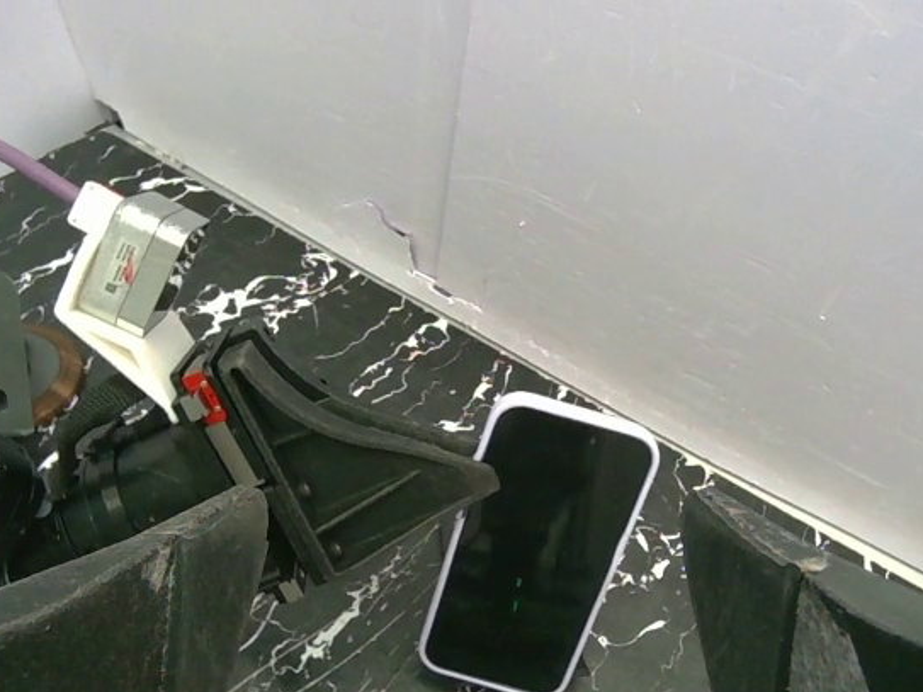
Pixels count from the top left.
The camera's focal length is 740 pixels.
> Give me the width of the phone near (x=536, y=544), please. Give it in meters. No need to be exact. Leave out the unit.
0.07
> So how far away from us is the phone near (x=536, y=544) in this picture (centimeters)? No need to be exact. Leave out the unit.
33
